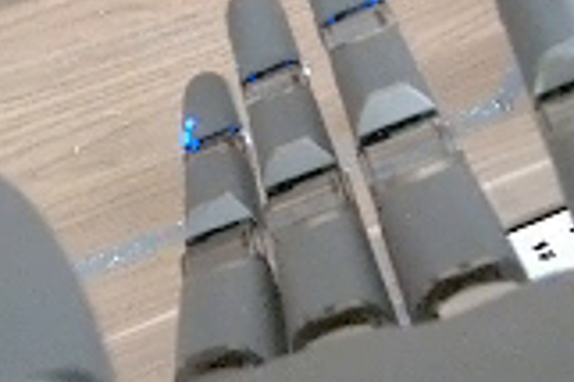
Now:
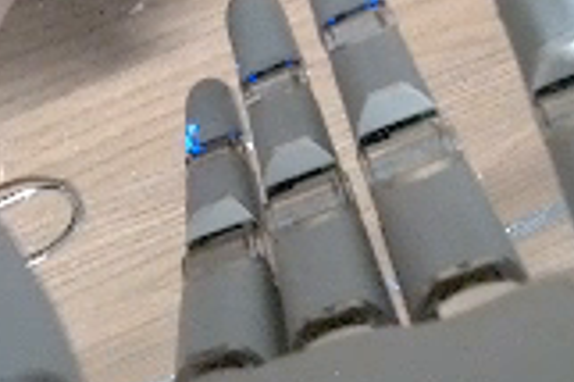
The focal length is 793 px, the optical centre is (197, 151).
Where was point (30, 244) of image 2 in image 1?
out of view
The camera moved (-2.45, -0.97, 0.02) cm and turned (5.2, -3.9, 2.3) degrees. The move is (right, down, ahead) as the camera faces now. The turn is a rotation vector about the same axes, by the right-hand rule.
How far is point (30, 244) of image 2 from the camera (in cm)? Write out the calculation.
In image 1: out of view, so can't triangulate
Depth by eye ≈ 26.7 cm
